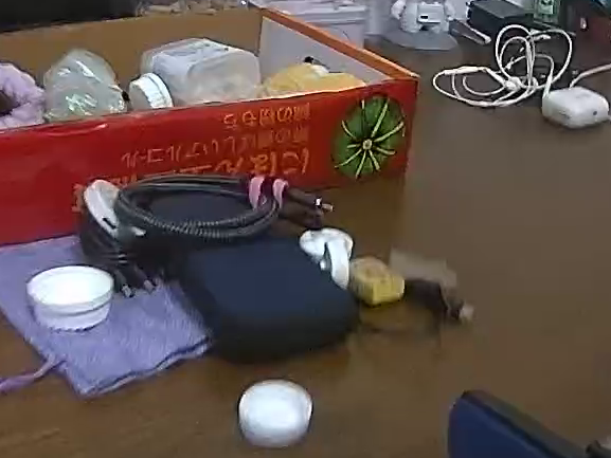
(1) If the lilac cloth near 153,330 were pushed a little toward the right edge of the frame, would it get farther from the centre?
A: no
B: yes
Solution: A
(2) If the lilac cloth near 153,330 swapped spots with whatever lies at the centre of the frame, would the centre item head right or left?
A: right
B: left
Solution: B
